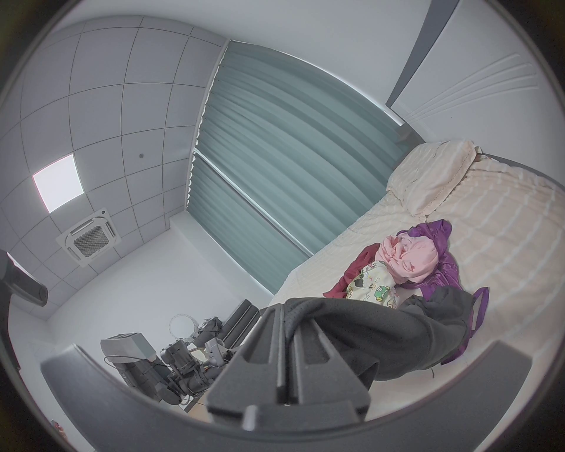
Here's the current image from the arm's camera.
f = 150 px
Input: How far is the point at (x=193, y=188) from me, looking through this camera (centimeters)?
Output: Around 279.4 cm.
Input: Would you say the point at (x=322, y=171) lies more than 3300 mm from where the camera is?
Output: No
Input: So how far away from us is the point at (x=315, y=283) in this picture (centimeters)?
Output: Its depth is about 107.0 cm.
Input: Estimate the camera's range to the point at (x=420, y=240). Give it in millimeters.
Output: Close to 382 mm.
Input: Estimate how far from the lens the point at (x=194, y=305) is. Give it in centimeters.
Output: It's roughly 254.5 cm from the lens.
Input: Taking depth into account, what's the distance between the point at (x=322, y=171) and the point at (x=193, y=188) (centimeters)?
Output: Roughly 257.4 cm.
